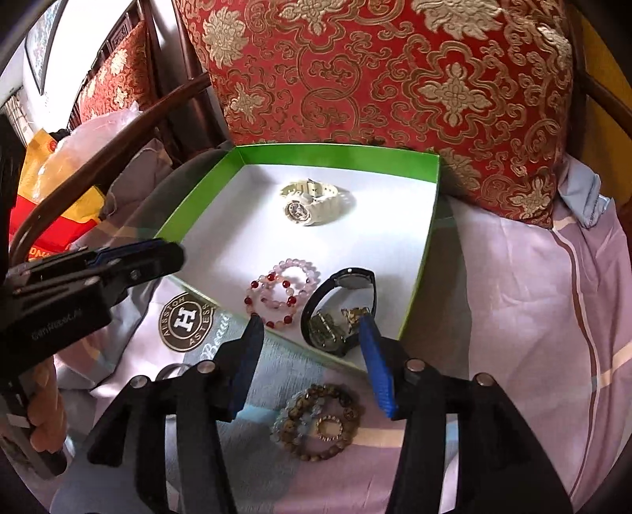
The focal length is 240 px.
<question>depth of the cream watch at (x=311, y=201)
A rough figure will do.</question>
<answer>~25 cm</answer>
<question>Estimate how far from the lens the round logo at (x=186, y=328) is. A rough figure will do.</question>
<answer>~24 cm</answer>
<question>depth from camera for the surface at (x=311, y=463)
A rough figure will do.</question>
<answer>~14 cm</answer>
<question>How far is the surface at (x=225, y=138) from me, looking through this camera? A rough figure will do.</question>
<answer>~50 cm</answer>
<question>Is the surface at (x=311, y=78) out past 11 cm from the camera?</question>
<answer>Yes</answer>
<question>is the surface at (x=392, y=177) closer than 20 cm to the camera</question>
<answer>No</answer>
